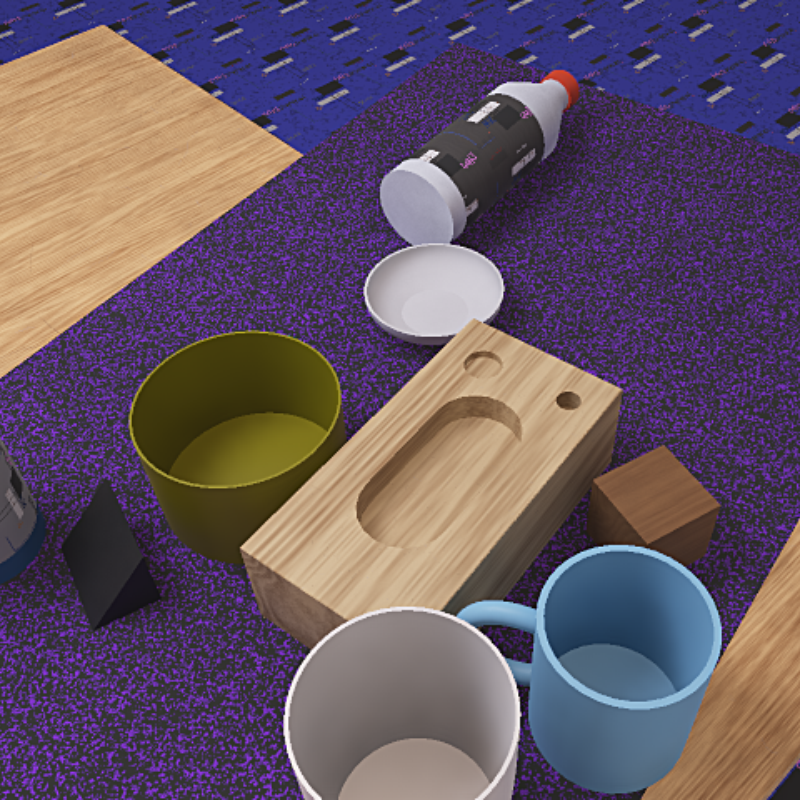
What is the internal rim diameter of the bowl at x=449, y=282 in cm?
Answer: 9
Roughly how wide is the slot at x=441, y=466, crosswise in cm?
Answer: 5
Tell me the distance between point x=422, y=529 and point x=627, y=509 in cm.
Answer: 10
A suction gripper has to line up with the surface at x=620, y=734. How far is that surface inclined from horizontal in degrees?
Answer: 90
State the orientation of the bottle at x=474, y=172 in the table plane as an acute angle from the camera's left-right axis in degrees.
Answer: 52
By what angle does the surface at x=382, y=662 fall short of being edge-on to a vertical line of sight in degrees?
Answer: 1
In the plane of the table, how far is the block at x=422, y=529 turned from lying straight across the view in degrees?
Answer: 52
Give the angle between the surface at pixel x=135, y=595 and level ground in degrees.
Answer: 90
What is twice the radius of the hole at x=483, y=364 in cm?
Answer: 2
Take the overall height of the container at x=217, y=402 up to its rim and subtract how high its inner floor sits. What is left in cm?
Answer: 6
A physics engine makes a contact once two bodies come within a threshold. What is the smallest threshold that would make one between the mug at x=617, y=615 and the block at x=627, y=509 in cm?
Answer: 3
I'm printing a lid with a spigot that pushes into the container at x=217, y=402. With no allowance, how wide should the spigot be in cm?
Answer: 10
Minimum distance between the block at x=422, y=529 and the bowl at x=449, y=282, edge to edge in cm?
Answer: 3
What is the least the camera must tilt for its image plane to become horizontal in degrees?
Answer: 42
